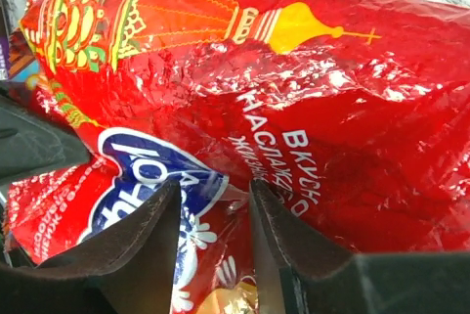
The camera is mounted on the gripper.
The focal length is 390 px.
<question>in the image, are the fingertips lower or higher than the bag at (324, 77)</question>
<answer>lower</answer>
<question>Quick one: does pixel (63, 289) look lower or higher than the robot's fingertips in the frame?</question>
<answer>lower</answer>
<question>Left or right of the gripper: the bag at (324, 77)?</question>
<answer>right</answer>
